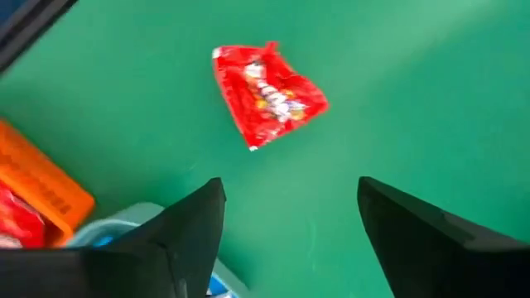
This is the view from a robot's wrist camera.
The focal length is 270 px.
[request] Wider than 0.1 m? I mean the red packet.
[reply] no
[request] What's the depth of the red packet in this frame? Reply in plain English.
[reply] Depth: 0.200 m.
